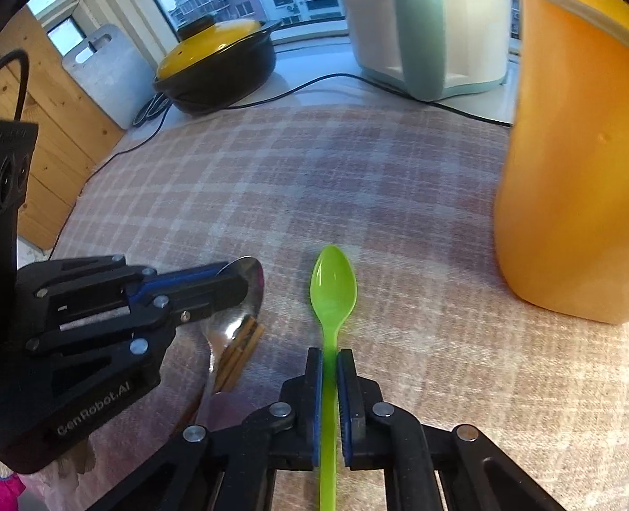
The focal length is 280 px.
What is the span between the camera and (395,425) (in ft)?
0.215

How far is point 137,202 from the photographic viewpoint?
24.8 cm

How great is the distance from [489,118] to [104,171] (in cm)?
51.7

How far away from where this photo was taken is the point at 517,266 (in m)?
0.104

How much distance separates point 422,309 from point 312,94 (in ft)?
0.770

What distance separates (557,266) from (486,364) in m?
0.058

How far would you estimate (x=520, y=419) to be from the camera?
0.285ft

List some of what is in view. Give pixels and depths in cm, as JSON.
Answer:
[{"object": "green plastic spoon", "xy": [334, 286], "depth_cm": 13.8}]

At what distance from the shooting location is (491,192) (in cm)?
14.7

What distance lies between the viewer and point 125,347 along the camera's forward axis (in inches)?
3.03

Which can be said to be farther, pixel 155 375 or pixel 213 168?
pixel 213 168

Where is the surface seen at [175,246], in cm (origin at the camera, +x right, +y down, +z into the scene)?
(-10.8, -0.9, 19.6)

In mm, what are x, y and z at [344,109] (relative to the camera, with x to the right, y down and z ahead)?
(25, -131, 221)

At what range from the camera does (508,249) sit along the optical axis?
0.109 metres

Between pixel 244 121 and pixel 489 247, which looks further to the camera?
pixel 244 121

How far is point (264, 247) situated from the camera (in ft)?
0.559

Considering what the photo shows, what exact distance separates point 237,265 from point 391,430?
11.2cm

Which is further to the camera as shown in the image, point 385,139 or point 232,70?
point 232,70
